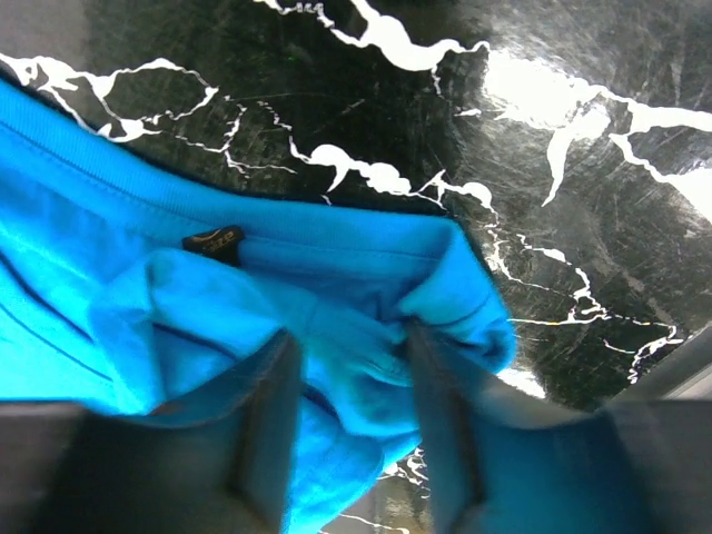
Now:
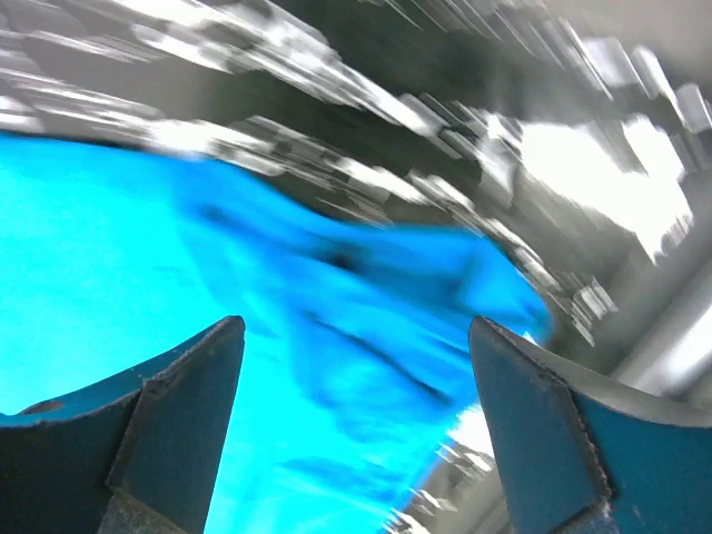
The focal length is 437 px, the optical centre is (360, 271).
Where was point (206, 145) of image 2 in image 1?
out of view
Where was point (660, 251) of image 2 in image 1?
out of view
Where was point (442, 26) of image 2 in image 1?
out of view
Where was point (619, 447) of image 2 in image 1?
on the gripper
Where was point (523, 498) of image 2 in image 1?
on the gripper
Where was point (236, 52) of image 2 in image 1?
out of view
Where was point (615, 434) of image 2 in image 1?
on the gripper
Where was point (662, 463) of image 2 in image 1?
on the gripper
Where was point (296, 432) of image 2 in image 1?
hidden
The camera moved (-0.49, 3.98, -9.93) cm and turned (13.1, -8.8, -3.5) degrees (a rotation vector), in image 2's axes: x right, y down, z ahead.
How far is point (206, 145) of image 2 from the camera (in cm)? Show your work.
Same point in image 1: out of view, so can't triangulate
Depth by eye ≈ 23.7 cm
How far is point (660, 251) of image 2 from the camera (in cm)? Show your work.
Same point in image 1: out of view, so can't triangulate
Depth by eye ≈ 20.5 cm
